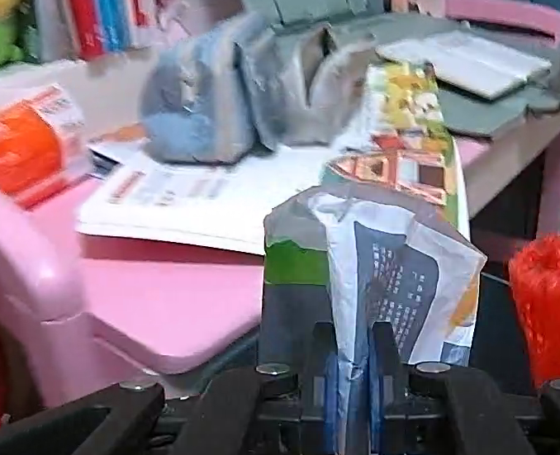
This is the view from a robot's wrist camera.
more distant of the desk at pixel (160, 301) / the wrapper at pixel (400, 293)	the desk
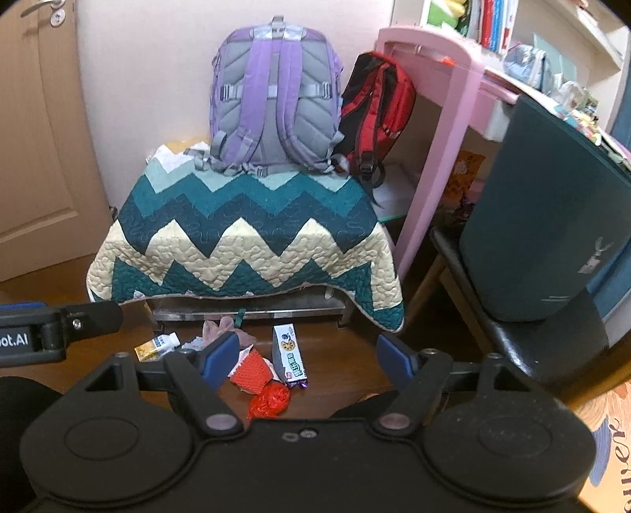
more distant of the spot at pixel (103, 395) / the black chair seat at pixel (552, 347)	the black chair seat at pixel (552, 347)
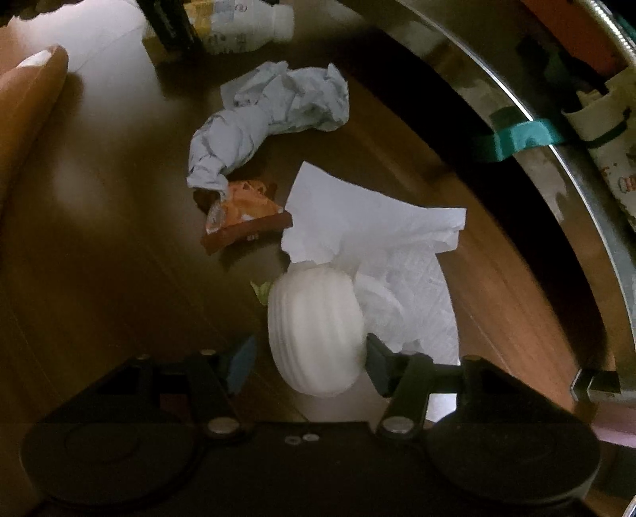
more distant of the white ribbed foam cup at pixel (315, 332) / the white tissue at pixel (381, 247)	the white tissue
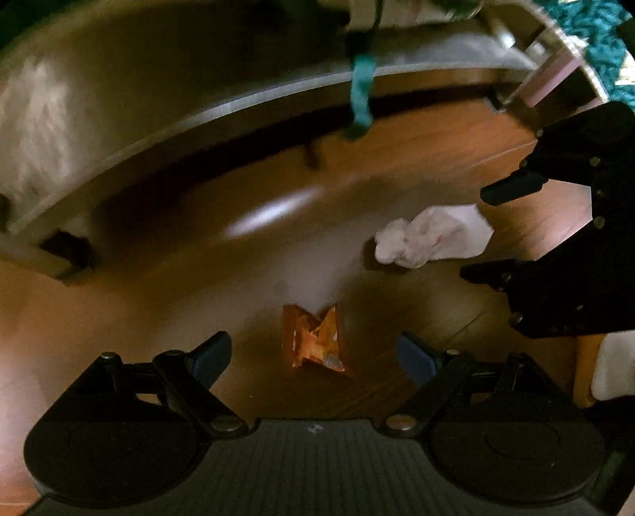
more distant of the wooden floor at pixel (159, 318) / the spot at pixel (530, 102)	the spot at pixel (530, 102)
